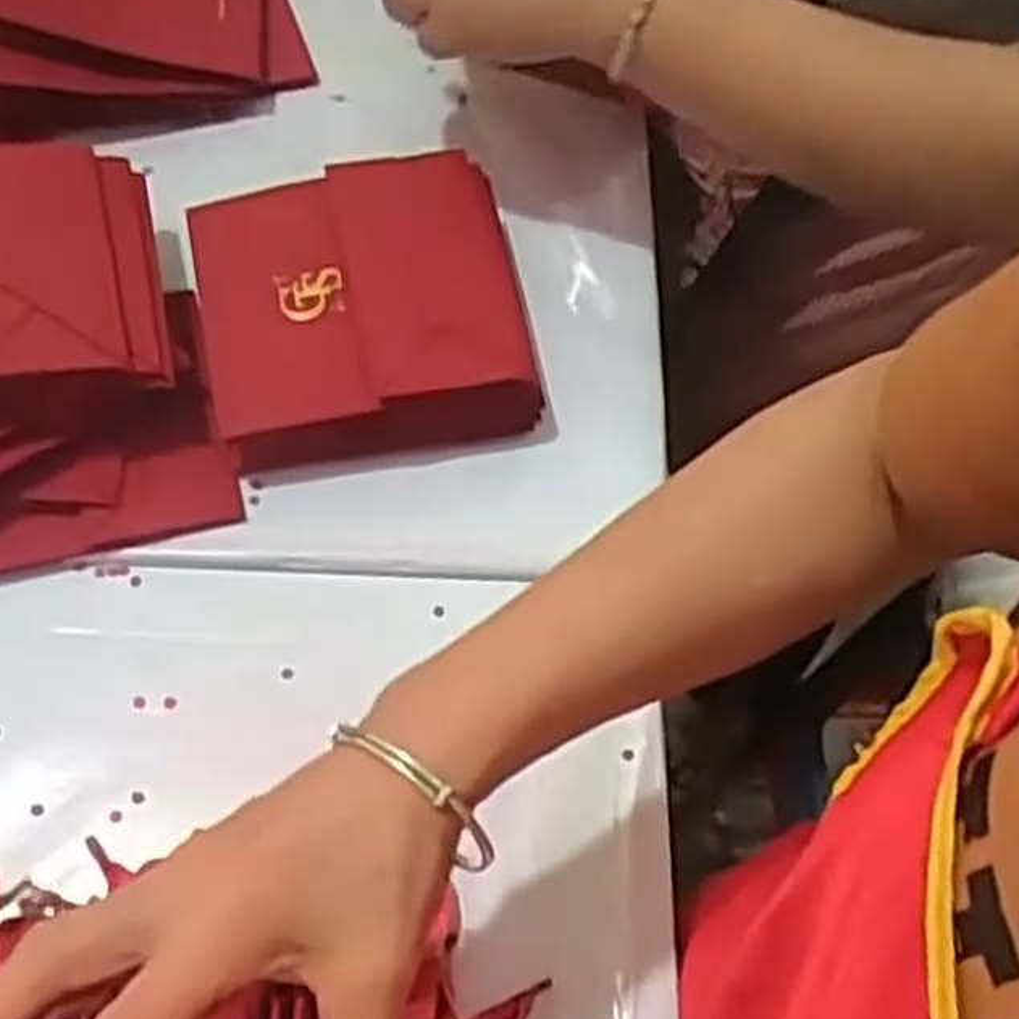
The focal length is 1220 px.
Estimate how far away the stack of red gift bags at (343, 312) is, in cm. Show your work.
Endpoints: (200, 336), (522, 292)
Real span ≈ 15.3 cm
Span in the image = √((522 − 200)² + (336 − 292)²) = 325 px
Distance from the camera = focal length × real span ÷ span in the image = 1220 × 15.3 ÷ 325 = 57.4 cm
